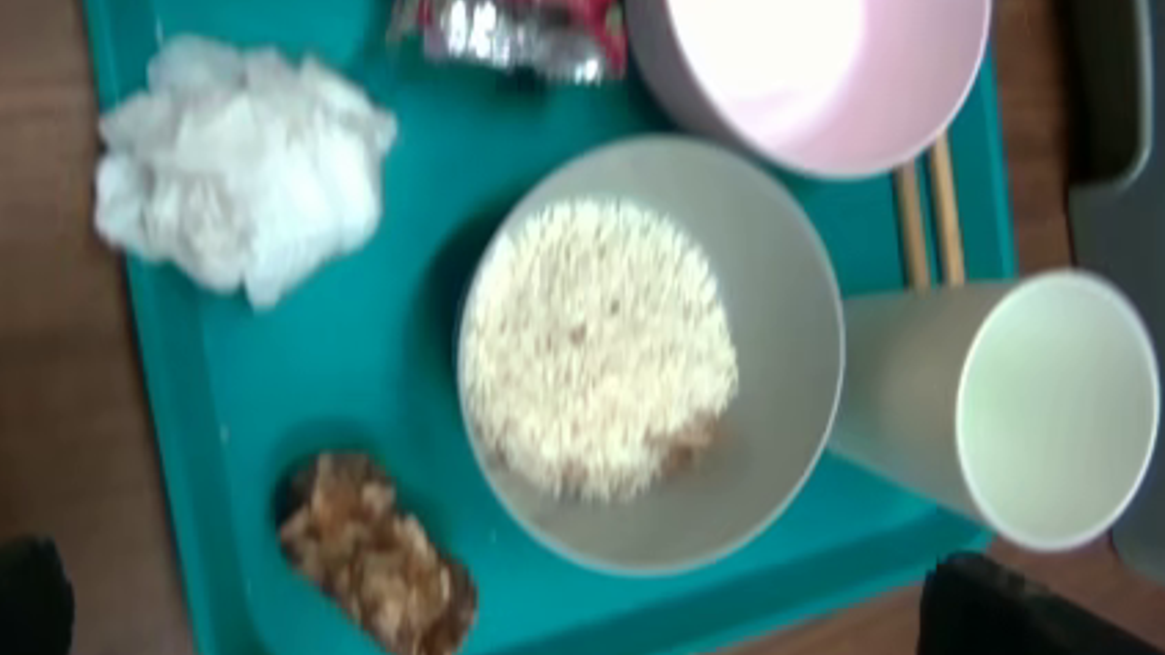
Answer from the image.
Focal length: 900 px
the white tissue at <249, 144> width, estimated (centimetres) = 7
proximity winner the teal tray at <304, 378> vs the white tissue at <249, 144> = white tissue
